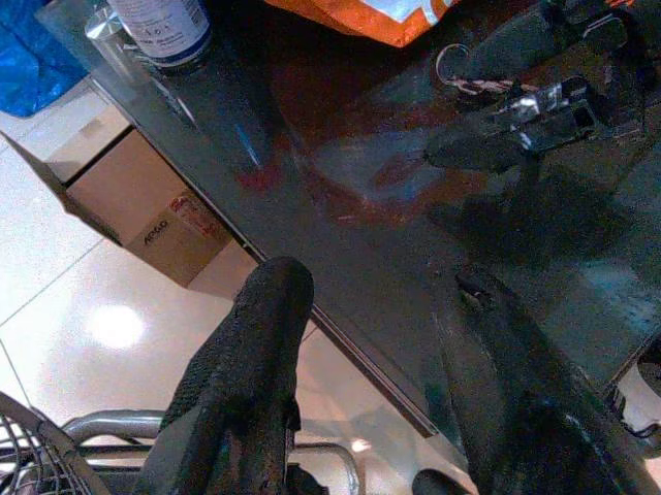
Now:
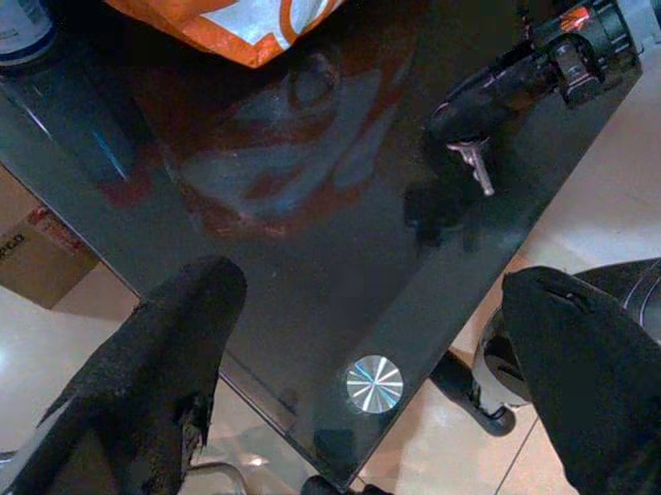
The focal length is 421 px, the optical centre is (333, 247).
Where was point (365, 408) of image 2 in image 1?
hidden
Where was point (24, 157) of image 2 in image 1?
[184, 148]
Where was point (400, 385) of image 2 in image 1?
hidden
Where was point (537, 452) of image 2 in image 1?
out of view
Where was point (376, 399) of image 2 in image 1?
hidden
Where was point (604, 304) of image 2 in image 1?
on the gripper
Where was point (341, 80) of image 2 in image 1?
hidden
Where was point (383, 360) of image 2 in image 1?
hidden
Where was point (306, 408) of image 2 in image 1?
hidden
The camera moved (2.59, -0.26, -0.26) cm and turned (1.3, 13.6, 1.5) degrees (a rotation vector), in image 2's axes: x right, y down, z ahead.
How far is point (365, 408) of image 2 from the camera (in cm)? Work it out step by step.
Match in image 1: hidden, so can't triangulate
Estimated depth ≈ 20.9 cm
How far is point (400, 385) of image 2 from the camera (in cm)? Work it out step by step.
Match in image 1: hidden, so can't triangulate
Estimated depth ≈ 21.4 cm
